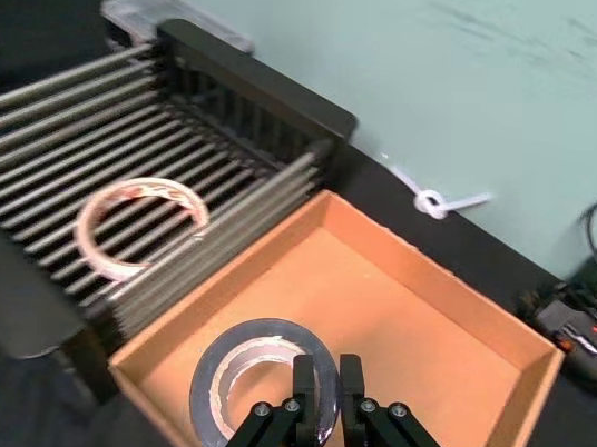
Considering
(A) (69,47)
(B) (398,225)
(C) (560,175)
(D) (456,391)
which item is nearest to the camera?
(D) (456,391)

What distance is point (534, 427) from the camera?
0.279 m

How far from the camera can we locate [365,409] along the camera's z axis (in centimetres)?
14.8

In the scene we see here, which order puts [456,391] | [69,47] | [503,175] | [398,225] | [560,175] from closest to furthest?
[456,391] < [560,175] < [503,175] < [398,225] < [69,47]

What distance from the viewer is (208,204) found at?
0.371 meters

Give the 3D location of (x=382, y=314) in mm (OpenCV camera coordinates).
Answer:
(63, 68, 323)

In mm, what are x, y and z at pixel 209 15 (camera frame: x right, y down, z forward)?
(-102, -240, 511)

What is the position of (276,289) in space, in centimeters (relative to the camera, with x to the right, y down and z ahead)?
(-1.6, 5.0, 32.7)

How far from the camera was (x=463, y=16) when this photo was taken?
315 millimetres

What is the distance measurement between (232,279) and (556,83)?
10.14 inches

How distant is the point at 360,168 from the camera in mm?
434

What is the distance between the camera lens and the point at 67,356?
0.667 ft

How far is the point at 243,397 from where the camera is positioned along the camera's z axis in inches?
10.68

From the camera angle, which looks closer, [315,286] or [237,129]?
[315,286]

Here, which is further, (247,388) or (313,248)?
(313,248)

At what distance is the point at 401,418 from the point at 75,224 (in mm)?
283

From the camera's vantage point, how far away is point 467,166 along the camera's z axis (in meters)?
0.375

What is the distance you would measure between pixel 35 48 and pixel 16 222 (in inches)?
11.32

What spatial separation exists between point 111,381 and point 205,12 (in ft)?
1.398

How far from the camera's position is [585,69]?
0.912ft

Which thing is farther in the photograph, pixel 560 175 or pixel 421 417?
pixel 560 175

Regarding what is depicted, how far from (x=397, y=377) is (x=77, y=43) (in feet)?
1.691

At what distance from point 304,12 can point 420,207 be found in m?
0.213
